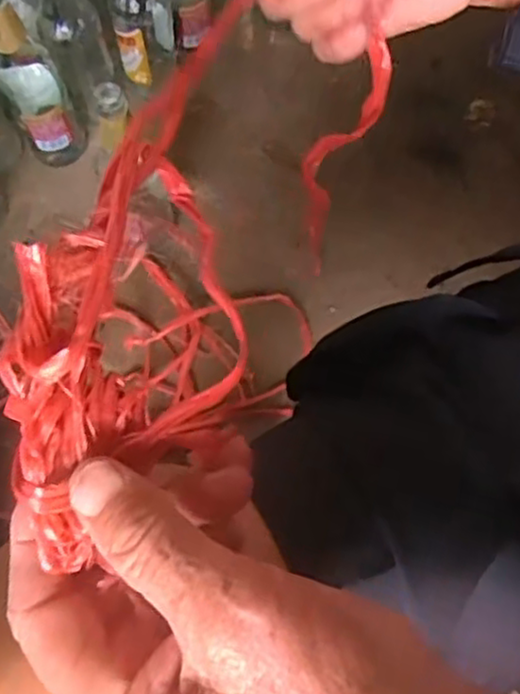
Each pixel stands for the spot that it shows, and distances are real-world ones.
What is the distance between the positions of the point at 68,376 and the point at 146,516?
0.162ft

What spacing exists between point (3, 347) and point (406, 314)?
21.2cm

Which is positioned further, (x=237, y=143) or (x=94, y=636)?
(x=237, y=143)

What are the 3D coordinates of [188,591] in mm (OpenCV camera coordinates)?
(-19, 65, 188)

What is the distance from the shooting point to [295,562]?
282mm

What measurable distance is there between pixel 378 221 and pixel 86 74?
1.284 feet

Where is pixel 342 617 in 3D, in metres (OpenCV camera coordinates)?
(0.023, 0.076, 0.201)

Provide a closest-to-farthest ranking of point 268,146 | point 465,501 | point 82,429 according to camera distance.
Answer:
1. point 82,429
2. point 465,501
3. point 268,146

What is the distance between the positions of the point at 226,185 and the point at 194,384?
250 millimetres

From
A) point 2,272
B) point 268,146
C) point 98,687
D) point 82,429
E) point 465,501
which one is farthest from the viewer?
point 268,146

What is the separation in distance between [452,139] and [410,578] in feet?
2.501

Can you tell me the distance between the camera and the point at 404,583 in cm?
28.6

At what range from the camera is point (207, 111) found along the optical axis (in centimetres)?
87.1

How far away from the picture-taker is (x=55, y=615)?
0.212 m

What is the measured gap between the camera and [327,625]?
19.2 centimetres

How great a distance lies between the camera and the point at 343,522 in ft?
0.952

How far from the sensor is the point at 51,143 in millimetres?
810

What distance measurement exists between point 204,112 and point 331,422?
0.657m

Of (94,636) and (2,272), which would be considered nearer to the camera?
(94,636)

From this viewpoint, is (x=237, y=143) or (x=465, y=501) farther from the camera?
(x=237, y=143)

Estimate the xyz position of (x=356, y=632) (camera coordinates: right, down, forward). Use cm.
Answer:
(2.7, 8.0, 20.0)

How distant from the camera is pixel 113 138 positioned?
0.624m

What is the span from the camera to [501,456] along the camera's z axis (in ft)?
1.045
